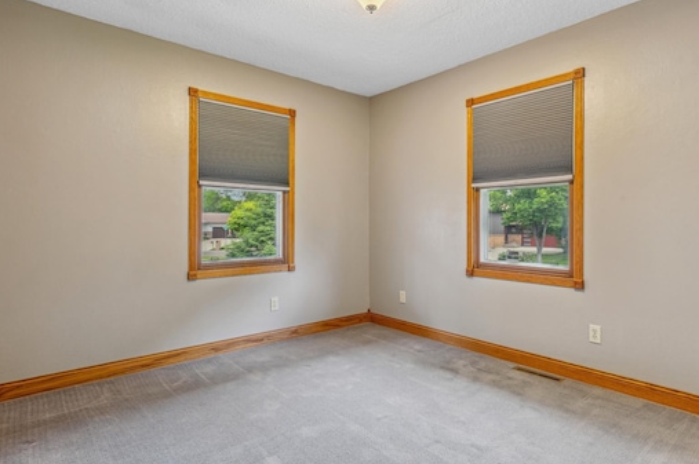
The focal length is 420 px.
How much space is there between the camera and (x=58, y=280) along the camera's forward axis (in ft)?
9.74

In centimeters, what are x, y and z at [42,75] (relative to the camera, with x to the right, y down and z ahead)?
(-204, -105, 289)

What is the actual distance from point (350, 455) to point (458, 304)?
2.03 meters

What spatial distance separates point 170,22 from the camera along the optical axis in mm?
3064

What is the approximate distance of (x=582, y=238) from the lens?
9.60ft

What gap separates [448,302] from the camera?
12.8 ft

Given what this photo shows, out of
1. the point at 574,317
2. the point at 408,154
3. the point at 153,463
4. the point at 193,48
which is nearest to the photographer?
the point at 153,463

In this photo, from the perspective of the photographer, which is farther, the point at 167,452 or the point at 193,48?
the point at 193,48

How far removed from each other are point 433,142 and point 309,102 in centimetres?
132

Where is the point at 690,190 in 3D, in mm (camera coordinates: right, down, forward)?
(2061, -250, 2405)

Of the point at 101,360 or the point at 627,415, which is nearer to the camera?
the point at 627,415

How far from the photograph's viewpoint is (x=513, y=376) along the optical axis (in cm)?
305

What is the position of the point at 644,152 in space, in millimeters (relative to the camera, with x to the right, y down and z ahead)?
(1914, -519, 2590)

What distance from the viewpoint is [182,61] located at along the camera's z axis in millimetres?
3463

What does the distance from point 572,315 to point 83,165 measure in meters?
3.67

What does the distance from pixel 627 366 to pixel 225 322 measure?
3107mm

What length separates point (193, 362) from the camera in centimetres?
348

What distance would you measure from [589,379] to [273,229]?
2.96 m

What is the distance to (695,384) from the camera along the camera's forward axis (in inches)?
94.5

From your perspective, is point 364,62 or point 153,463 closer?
point 153,463

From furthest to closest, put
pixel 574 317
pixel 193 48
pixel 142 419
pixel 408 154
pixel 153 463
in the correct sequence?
pixel 408 154
pixel 193 48
pixel 574 317
pixel 142 419
pixel 153 463

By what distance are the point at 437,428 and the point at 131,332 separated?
235cm

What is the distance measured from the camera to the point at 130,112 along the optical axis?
10.6 ft
